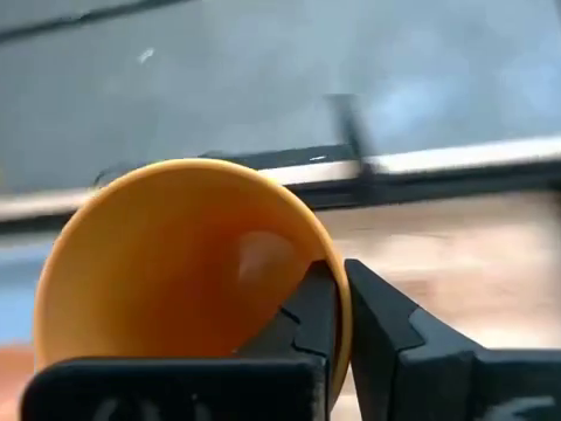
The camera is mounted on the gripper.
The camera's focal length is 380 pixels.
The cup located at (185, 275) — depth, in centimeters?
~14.5cm

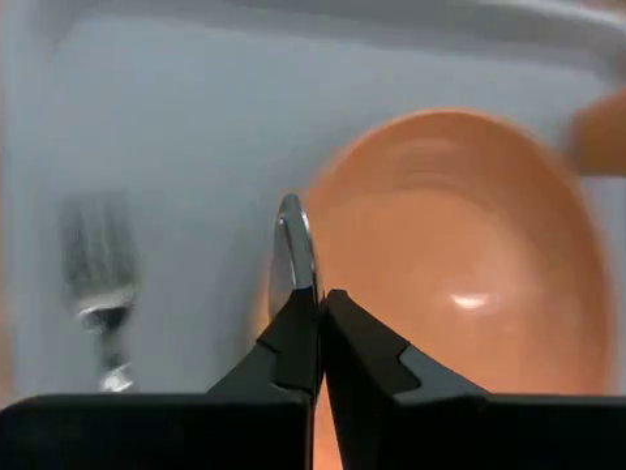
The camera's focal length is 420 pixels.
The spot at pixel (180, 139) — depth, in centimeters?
~21.1cm

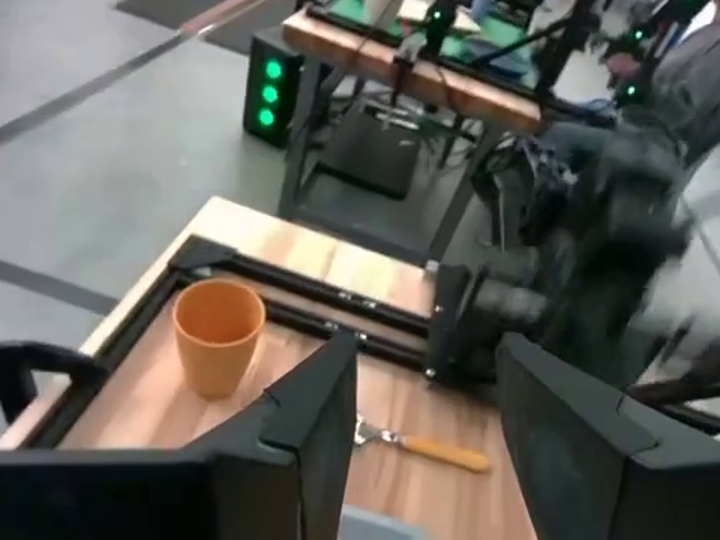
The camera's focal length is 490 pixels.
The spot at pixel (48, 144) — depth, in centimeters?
~212.1cm

